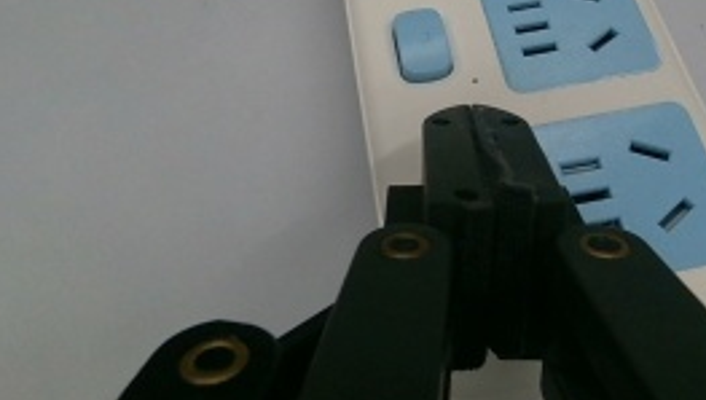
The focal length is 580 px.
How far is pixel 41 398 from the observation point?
0.461 feet

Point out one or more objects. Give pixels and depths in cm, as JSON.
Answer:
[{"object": "strip", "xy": [696, 100], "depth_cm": 11.0}]

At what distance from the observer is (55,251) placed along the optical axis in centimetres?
15.5

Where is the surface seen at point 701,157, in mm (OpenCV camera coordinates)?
(68, -8, 105)

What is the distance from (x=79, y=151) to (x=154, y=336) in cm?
5.8

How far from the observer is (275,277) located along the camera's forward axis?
0.142 meters

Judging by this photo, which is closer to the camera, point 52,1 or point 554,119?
point 554,119

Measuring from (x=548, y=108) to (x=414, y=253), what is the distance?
0.197 ft

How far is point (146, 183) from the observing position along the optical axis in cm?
15.9

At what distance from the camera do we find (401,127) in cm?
12.0

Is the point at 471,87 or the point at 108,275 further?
the point at 108,275

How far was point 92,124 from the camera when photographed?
0.170 meters

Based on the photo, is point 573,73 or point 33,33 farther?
point 33,33

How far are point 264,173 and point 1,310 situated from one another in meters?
0.068

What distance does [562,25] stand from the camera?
0.123 metres

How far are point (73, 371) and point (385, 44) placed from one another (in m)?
0.101

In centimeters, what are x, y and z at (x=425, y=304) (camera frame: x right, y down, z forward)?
(0.8, 1.1, 6.3)

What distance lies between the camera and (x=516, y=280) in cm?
7.7
